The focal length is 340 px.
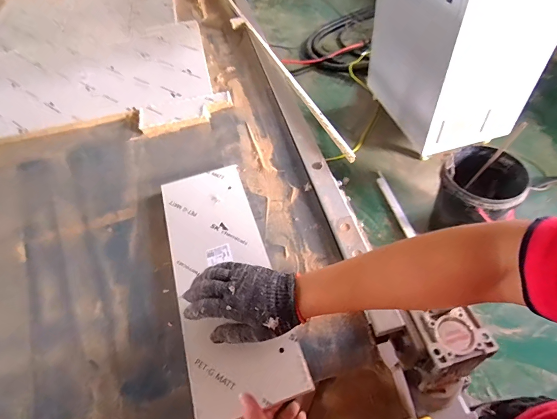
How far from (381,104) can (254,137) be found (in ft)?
6.66

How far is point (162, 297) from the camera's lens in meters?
0.55

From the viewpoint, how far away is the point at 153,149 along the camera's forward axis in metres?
0.81

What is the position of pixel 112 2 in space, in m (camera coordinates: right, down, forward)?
(-0.680, -0.850, 1.460)

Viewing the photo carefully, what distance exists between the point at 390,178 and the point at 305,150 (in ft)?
5.09

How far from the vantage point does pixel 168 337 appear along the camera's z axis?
1.668 ft

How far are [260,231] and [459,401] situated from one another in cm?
44.2

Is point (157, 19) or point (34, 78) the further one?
point (157, 19)

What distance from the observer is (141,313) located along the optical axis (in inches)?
21.16

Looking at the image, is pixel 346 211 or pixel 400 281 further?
pixel 346 211

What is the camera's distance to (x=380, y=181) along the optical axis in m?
2.02

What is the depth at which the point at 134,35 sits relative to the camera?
1221mm

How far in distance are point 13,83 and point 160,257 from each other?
849mm

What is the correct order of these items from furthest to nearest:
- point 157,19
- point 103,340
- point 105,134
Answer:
point 157,19
point 105,134
point 103,340

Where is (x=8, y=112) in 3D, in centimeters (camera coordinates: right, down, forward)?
(-72.0, -25.8, 95.1)

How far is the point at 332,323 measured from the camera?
0.50 metres

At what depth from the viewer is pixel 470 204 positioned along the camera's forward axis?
1389 millimetres

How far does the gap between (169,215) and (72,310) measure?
0.22 metres

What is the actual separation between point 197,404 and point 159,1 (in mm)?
1488

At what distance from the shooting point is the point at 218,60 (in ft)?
3.50

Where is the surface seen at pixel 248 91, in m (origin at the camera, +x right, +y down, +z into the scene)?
(-0.078, -0.316, 0.927)

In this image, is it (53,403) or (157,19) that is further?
(157,19)

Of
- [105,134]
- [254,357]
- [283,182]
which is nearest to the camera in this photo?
[254,357]
